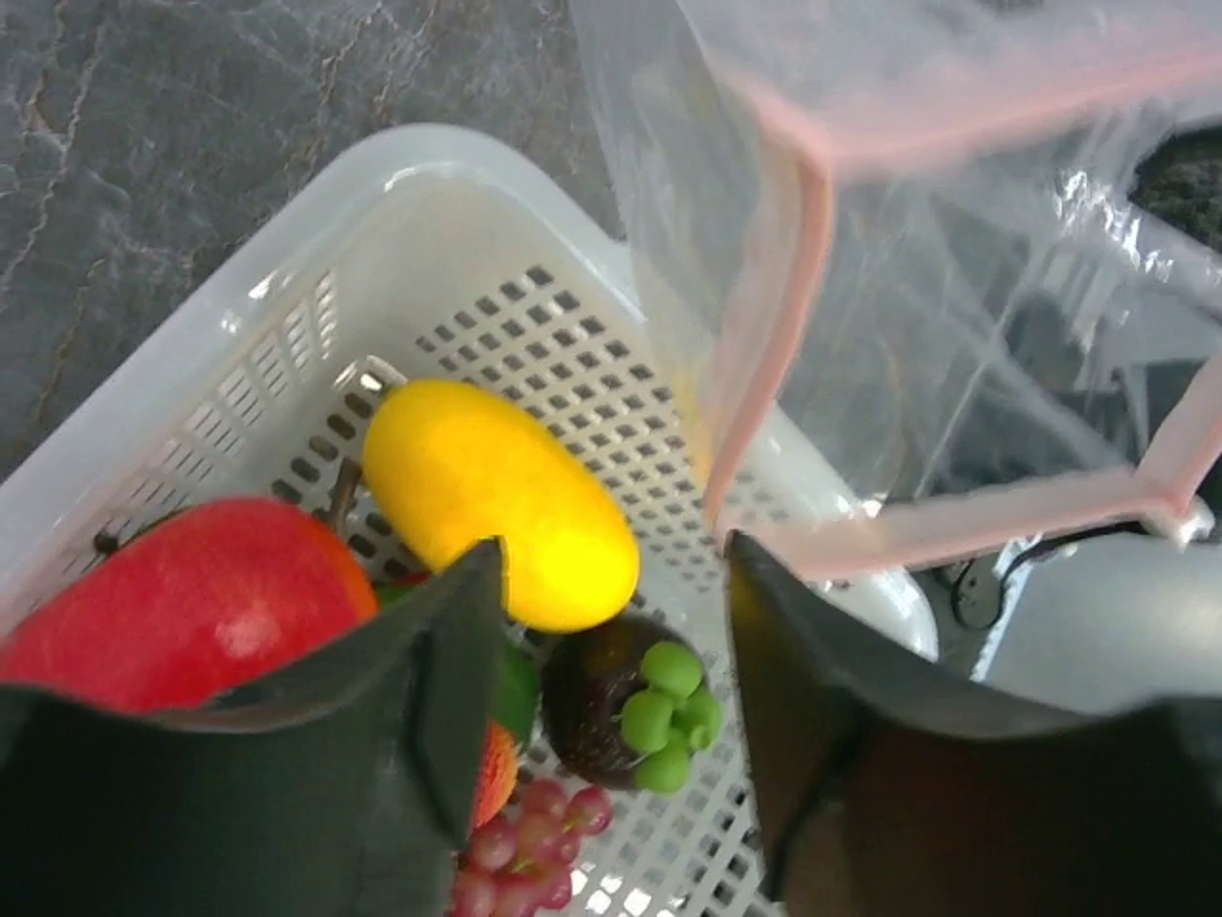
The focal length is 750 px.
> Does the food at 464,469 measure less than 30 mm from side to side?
no
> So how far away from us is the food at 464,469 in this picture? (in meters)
0.22 m
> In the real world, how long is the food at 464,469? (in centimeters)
10 cm
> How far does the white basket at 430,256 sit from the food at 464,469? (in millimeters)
59 mm
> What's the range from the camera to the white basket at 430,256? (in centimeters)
20 cm
